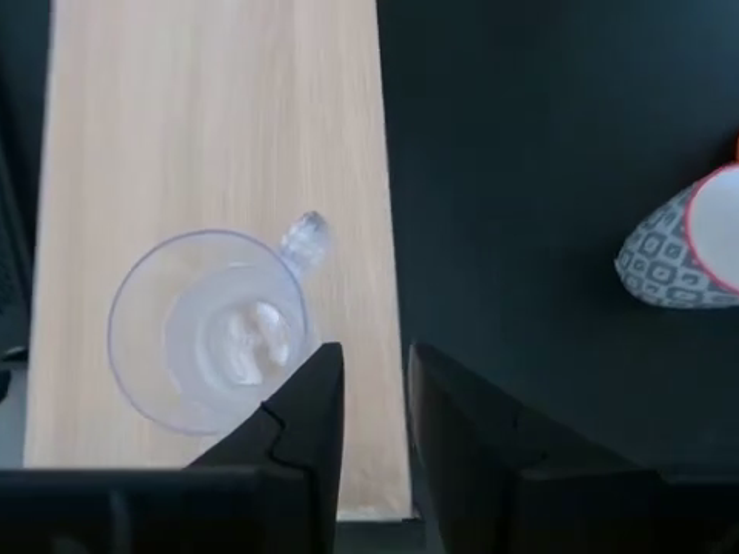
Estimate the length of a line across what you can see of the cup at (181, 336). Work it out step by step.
Actual span ≈ 10.6 cm
Edge pixels: (109, 348), (308, 316)
Span in the image = √((308 − 109)² + (348 − 316)²) = 202 px
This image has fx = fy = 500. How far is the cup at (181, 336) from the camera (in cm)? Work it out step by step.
Distance = focal length × actual span ÷ span in the image = 500 × 10.6 ÷ 202 = 26.2 cm
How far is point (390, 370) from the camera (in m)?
0.25
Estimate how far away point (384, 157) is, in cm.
27.0
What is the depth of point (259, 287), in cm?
26.1
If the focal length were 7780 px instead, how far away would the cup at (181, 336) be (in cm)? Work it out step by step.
Distance = focal length × actual span ÷ span in the image = 7780 × 10.6 ÷ 202 = 408.3 cm
